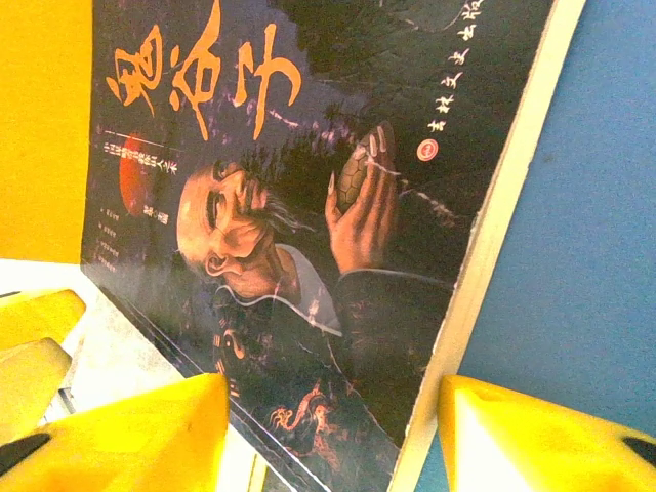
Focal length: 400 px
TCP line-up move for the dark book @ column 298, row 205: Left by 1 cm and up by 3 cm.
forward gripper travel left to the dark book @ column 298, row 205: 4 cm.
